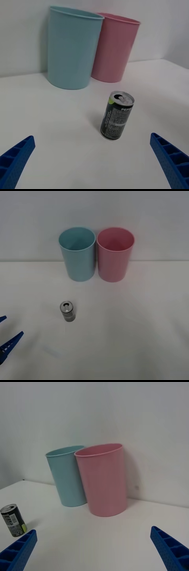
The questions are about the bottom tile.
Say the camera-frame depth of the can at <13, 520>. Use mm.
About 484 mm
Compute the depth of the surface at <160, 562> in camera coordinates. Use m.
About 0.328 m
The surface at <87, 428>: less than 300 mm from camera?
Nope
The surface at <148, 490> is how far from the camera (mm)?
About 569 mm
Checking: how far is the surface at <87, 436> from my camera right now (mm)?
About 639 mm
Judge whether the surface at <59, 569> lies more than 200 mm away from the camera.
Yep
